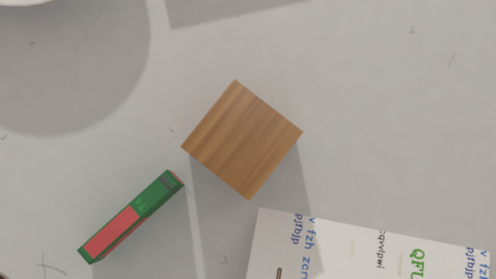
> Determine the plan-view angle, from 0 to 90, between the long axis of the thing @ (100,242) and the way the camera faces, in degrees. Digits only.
47
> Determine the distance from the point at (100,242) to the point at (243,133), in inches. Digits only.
3
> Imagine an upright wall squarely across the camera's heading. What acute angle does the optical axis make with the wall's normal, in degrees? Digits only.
84
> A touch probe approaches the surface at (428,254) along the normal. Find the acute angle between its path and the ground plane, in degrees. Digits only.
72
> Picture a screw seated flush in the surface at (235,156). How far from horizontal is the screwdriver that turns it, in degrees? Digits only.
90
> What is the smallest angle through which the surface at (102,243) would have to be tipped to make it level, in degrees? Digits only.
1
